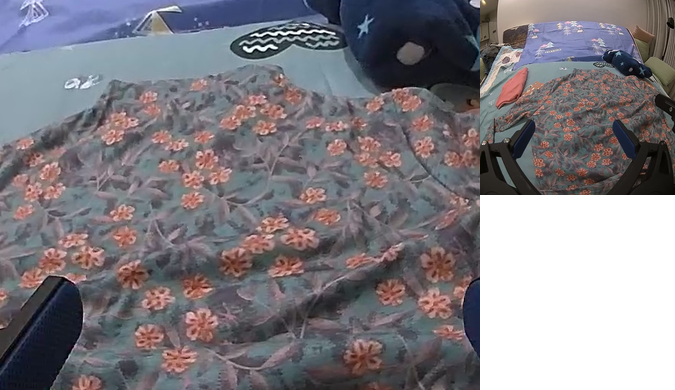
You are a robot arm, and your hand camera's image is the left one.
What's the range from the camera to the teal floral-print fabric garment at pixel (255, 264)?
It's roughly 11.0 in from the lens.
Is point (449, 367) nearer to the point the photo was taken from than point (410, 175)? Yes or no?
yes
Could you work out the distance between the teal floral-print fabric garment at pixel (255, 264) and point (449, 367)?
Around 5.1 in, point to point.
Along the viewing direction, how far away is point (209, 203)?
Approximately 13.4 in.
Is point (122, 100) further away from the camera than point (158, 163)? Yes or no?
yes
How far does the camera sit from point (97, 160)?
Approximately 16.0 in.
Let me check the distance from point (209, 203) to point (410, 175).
Estimated: 5.8 in.
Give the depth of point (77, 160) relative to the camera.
That's 16.1 in.
